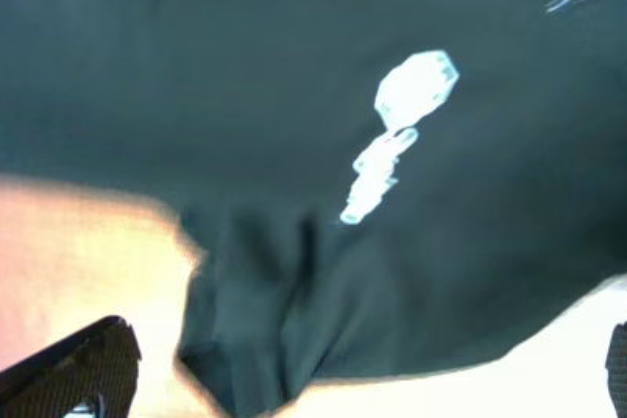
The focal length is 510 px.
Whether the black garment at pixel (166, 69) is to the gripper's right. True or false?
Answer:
False
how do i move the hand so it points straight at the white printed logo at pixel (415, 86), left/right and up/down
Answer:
1.8 cm right and 0.9 cm up should do it.
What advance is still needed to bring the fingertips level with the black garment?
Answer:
Something like 20.5 cm.
